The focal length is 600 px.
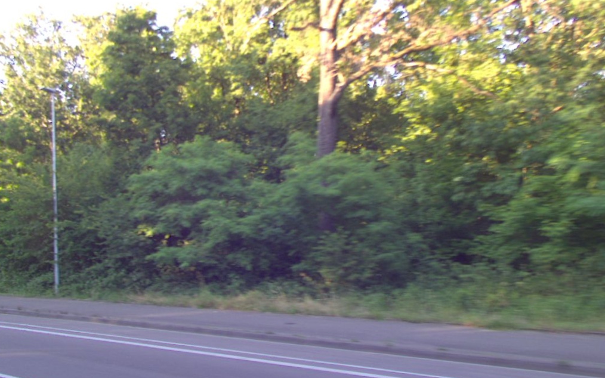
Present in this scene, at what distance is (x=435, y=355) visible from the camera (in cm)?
1089

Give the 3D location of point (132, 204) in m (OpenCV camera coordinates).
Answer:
(-6.60, 0.54, 22.59)

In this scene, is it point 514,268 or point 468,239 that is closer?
point 514,268

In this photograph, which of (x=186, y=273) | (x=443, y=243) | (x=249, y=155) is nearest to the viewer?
(x=186, y=273)

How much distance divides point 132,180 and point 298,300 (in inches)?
349

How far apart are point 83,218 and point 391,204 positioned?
13871mm

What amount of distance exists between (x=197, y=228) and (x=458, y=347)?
12533mm

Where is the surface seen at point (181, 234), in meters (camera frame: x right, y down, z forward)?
(-4.68, 1.68, 22.63)

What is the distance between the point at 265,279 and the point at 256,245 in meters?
1.54

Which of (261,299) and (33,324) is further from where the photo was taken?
(261,299)

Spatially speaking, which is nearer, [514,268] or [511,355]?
[511,355]

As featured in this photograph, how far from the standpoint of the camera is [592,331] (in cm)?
1280

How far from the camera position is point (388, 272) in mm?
18930

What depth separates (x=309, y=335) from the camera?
42.5 feet

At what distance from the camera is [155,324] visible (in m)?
15.2

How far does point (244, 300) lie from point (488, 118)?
1420 cm

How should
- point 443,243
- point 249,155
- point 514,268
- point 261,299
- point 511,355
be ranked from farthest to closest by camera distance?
point 249,155 > point 443,243 > point 514,268 > point 261,299 > point 511,355

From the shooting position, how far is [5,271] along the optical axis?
91.1ft

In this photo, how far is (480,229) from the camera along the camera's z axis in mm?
23953

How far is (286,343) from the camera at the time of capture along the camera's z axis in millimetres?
12661

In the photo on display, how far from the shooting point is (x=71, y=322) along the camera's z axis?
16.8 m

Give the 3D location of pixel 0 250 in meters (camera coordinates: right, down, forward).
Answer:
(-14.81, 2.88, 27.64)

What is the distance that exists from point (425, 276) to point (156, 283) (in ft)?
32.1
